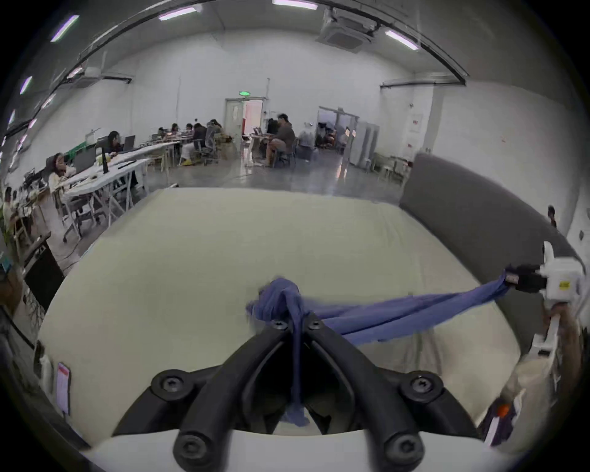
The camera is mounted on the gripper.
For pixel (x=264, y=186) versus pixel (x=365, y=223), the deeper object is pixel (x=264, y=186).
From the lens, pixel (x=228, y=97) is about 15.5 feet away.
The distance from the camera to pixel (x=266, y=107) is 17.1 feet.
